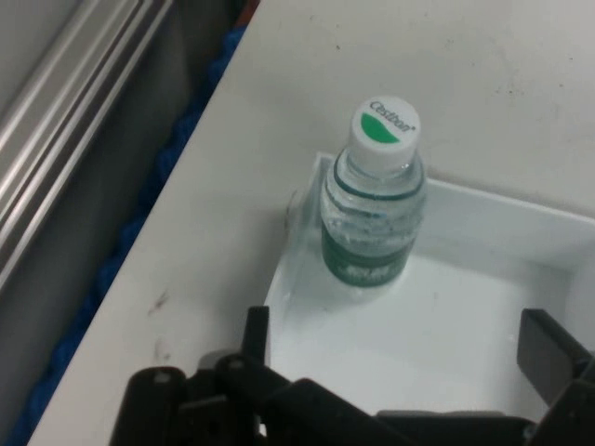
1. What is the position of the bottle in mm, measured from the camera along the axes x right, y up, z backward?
[40, 14, -298]
